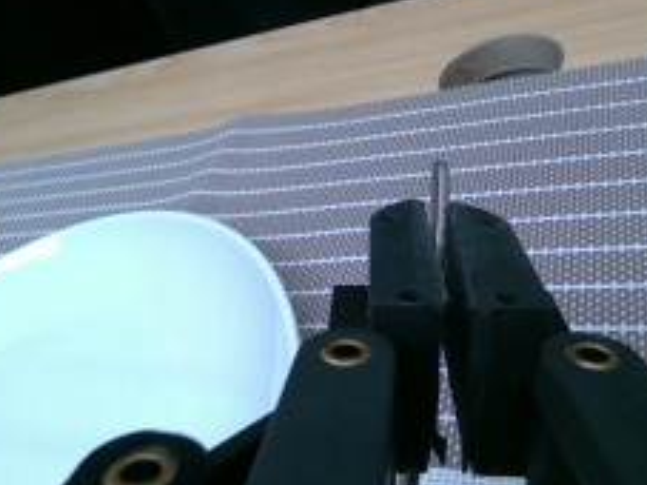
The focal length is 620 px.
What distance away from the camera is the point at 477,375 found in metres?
0.075

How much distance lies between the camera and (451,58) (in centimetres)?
25.9

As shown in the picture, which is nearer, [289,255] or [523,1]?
[289,255]

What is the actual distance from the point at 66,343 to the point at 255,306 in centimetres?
8.1

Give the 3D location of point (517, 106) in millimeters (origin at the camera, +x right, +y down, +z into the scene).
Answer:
(70, -49, 217)

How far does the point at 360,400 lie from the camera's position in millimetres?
62

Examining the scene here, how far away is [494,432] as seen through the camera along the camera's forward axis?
76 mm

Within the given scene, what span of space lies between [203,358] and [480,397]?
123 mm

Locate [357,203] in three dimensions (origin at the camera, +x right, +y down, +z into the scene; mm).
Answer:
(12, -14, 215)

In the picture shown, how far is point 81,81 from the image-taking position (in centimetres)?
43.0

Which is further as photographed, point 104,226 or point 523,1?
point 523,1

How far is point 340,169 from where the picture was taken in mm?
235

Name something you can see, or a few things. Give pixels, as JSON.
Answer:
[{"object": "thin metal utensil", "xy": [440, 195]}]

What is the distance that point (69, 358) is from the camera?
0.214m

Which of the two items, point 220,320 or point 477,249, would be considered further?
point 220,320

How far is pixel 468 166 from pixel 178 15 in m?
1.320

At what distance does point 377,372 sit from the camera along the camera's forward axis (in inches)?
2.58

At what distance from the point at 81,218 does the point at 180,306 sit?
112mm
